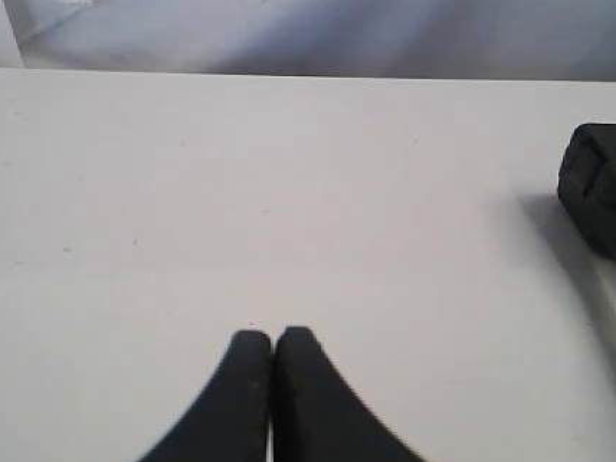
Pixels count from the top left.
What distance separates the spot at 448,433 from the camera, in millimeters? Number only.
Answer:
336
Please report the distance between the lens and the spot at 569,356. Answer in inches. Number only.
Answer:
15.0
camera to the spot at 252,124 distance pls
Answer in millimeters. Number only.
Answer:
600
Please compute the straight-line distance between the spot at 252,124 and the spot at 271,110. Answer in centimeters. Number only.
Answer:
3.4
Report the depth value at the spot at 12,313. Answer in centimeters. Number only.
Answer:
39.5
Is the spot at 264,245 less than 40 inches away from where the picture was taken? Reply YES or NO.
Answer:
YES
